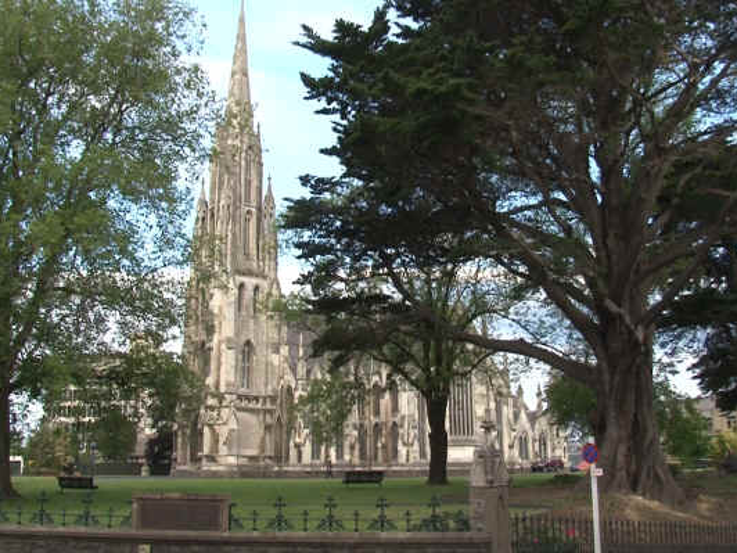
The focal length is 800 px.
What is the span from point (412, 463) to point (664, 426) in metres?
28.0

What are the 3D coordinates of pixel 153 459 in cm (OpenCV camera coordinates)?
(-2018, 1714, 7380)

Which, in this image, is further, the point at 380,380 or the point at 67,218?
the point at 380,380

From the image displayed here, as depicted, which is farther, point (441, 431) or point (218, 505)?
point (441, 431)

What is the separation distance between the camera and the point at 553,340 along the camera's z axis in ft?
124

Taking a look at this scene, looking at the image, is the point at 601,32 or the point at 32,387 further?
the point at 32,387

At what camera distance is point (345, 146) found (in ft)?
60.1

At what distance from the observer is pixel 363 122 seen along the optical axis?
1679 centimetres

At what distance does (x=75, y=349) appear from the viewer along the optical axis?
2201 cm

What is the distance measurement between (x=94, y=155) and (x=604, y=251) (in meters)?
14.0

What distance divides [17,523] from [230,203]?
5737cm

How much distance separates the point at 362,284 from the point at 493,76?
66.7ft

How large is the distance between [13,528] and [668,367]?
111 feet

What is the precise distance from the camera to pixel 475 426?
245 feet

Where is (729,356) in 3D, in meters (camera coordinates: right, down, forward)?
(13.38, 2.99, 30.45)

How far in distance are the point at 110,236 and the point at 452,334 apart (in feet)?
31.7

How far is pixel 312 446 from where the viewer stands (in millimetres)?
74572

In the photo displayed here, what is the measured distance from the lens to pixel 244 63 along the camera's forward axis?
251 feet

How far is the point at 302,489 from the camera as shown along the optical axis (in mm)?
30921

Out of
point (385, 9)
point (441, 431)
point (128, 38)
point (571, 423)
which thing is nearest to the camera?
point (385, 9)

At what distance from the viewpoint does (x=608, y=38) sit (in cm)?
1617

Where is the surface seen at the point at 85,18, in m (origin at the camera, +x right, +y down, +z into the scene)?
(-8.65, -7.87, 23.95)

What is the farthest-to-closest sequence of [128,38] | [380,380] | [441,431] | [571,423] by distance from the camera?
[380,380] > [571,423] > [441,431] > [128,38]
